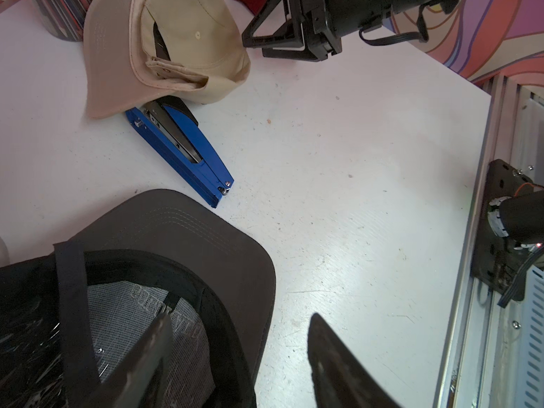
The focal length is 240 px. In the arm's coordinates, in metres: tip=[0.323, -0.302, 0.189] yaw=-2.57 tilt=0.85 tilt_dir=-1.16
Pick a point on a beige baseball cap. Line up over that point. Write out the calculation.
Beige baseball cap: pixel (131, 78)
Where the gripper would land: (212, 306)
Offset right in the picture ≈ -0.102 m
Offset up in the picture ≈ 0.231 m
Picture right, in the arm's axes = (cos(yaw), sin(yaw)) = (cos(-2.57), sin(-2.57)) = (-0.841, -0.541)
Picture up, in the arm's axes = (-sin(yaw), cos(yaw)) = (0.541, -0.841)
Move = offset right * picture right + offset up * picture up = -0.102 * (-0.841, -0.541) + 0.231 * (0.541, -0.841) = (0.211, -0.139) m
New position = tip + move = (0.323, -0.302) + (0.211, -0.139) = (0.534, -0.441) m
Distance to move = sqrt(0.211^2 + (-0.139)^2) = 0.253 m
Already lined up (within 0.02 m)? 0.253 >= 0.02, so no
